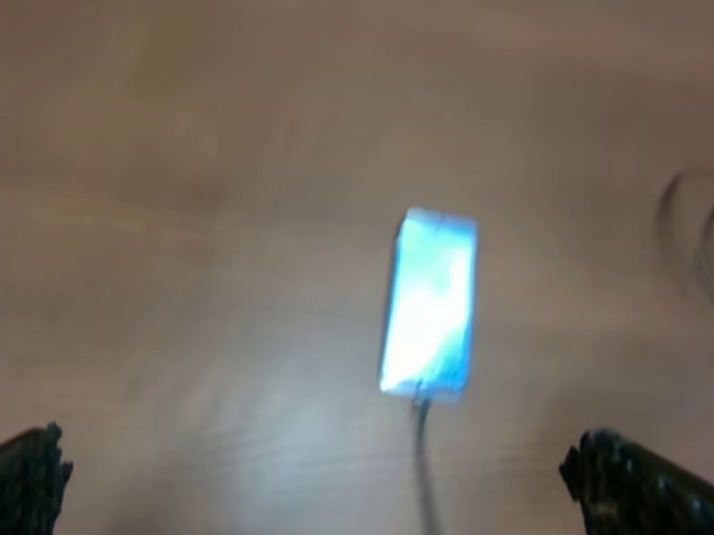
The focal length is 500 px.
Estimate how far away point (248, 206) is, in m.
0.489
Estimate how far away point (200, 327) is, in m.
0.438
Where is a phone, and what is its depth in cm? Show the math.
Pixel: (430, 314)
Edge pixels: (390, 299), (471, 309)
Size in pixels = sqrt((471 - 390)^2 + (309 - 299)^2) = 82 px
Actual size ≈ 7.8 cm
Distance = focal length * actual size / size in pixels = 500 * 7.8 / 82 = 47.6 cm
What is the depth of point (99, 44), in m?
0.539
